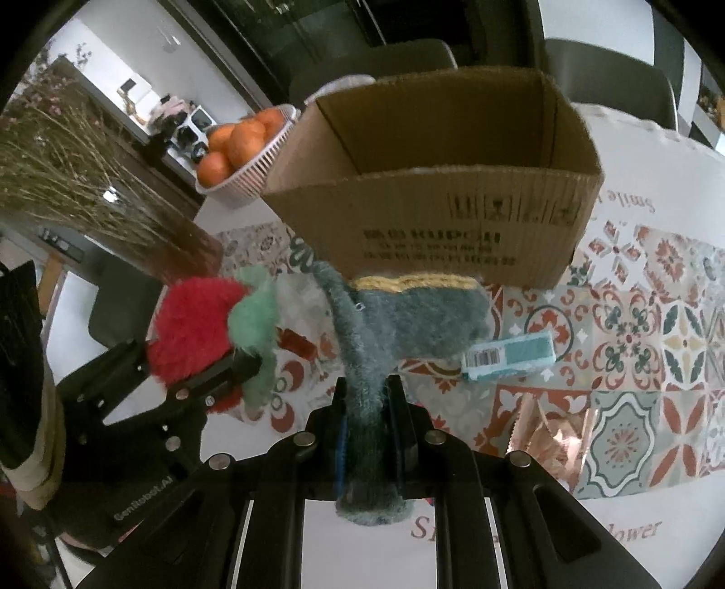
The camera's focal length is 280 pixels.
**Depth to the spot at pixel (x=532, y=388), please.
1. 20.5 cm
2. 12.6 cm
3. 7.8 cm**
1.

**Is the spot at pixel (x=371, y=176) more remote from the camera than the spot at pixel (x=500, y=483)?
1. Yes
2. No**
1.

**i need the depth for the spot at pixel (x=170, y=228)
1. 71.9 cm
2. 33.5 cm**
2.

